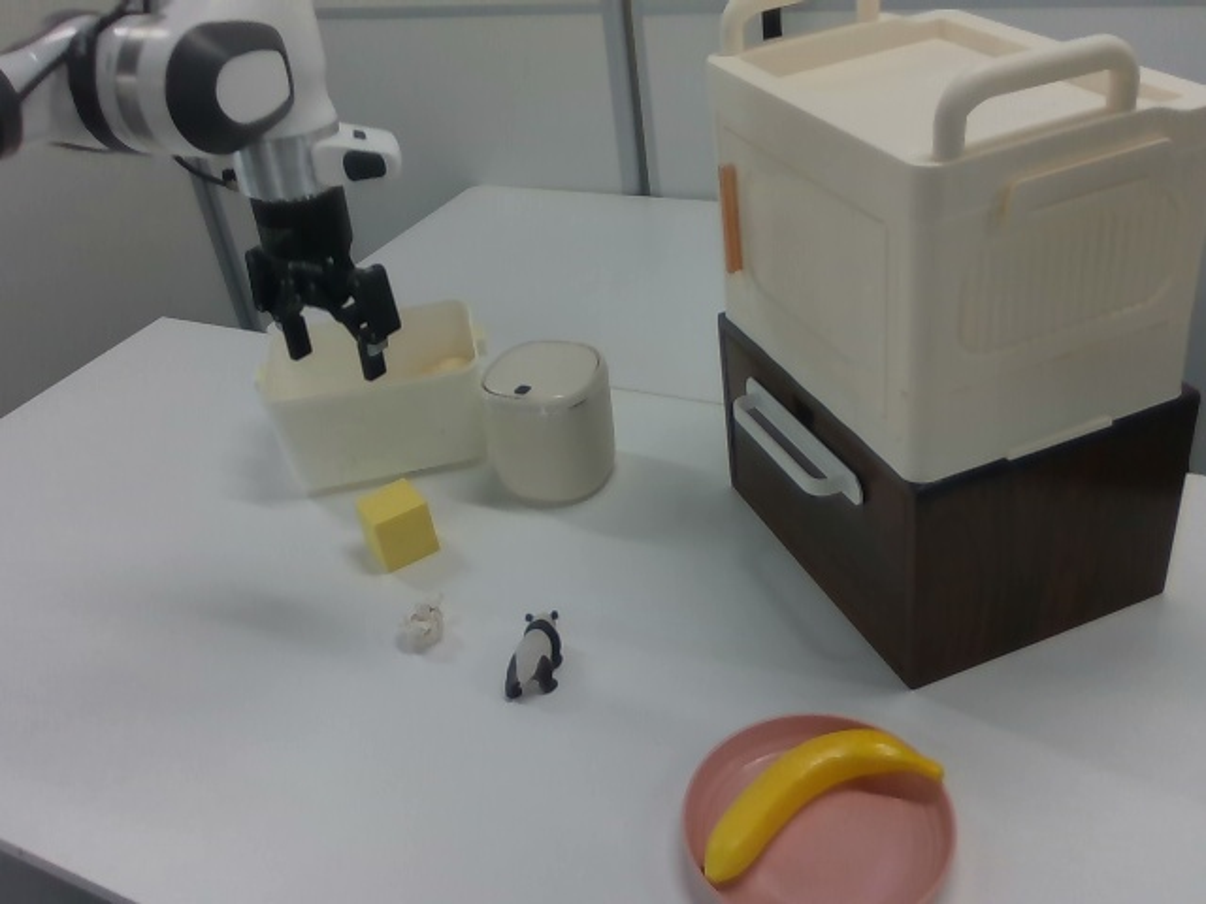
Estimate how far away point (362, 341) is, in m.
0.962
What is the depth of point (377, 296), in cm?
94.1
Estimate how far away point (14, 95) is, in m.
0.771
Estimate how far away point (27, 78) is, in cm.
78.2
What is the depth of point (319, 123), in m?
0.893
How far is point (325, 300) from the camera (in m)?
0.956
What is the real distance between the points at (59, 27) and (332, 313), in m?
0.285
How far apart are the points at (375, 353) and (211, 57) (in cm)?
28.3
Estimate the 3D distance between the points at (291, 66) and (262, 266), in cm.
20.3
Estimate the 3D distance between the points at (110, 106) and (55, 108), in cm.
4.9
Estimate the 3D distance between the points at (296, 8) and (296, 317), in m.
0.279
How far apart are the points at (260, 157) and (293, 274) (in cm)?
11.8
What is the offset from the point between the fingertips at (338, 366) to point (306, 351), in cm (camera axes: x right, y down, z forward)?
-3.4, -1.5, 2.2
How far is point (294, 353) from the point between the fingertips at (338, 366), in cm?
4.5
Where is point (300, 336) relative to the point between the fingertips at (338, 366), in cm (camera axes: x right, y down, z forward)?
-3.7, -2.8, 1.3
